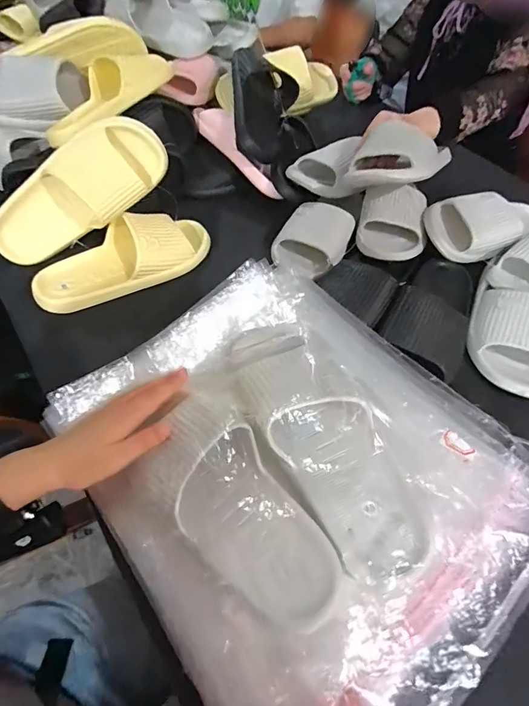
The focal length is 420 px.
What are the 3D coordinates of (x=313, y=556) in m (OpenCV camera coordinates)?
(0.042, 0.172, 0.354)

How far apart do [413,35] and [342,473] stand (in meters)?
1.173

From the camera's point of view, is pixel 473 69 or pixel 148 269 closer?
pixel 148 269

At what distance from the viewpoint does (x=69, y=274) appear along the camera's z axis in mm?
579

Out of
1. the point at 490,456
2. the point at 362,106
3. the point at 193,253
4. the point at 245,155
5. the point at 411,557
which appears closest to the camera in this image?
the point at 411,557

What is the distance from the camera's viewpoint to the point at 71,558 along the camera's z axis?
108.7cm

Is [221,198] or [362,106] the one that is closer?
[221,198]

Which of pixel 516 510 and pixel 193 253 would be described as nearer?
pixel 516 510

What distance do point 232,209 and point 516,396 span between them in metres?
0.541

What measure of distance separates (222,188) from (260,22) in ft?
3.058

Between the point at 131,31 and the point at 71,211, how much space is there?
340mm

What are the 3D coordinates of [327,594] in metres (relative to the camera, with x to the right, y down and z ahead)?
(0.050, 0.194, 0.335)

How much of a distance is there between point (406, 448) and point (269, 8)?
4.780ft

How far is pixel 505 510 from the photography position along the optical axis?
360 mm

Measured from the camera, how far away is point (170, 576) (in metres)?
0.353

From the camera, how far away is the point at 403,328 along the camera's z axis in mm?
551

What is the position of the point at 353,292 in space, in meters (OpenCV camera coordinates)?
(0.123, -0.083, 0.573)

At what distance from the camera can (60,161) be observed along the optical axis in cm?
56.1

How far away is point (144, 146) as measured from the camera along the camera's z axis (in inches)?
22.32

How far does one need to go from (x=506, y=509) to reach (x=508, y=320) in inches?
11.43

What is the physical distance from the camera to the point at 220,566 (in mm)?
340

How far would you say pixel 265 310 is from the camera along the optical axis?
19.90 inches

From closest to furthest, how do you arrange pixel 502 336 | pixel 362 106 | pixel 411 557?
1. pixel 411 557
2. pixel 502 336
3. pixel 362 106
